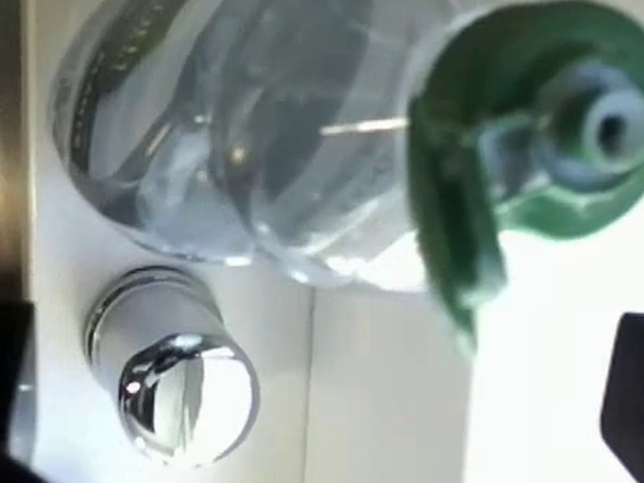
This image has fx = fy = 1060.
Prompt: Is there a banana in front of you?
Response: No, there isn't.

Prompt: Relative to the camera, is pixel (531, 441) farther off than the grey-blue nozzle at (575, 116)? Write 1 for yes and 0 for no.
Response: 1

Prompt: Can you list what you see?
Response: A clear bottle with a green top, and a shiny metal object with a rounded end.

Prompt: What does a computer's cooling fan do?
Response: It moves air through the computer to carry heat away from its parts.

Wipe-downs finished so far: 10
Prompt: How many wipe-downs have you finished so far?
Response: I have finished 10 wipe-downs so far.

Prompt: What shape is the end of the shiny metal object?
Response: Round, like a dome.

